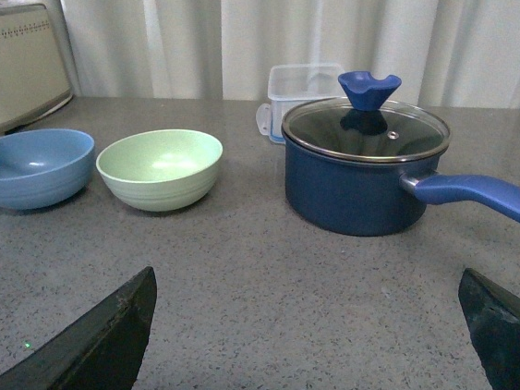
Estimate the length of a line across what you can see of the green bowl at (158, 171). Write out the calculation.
True size: about 12.3 cm
Opposite edges: (98, 170), (219, 170)
Apparent size = 219 - 98 = 121 px
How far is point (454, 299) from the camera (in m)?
0.291
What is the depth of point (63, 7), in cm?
67.9
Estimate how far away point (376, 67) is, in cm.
71.0
